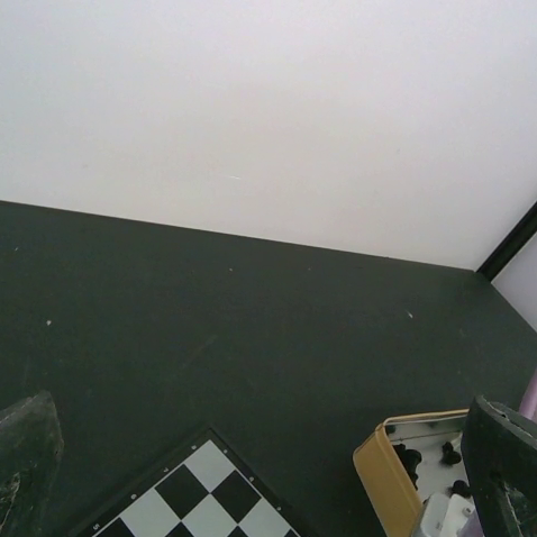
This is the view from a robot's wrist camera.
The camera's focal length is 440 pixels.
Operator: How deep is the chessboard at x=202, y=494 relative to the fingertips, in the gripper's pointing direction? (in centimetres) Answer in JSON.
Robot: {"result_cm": 16.2}
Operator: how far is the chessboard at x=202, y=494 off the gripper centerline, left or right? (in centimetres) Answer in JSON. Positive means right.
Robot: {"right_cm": -4.7}
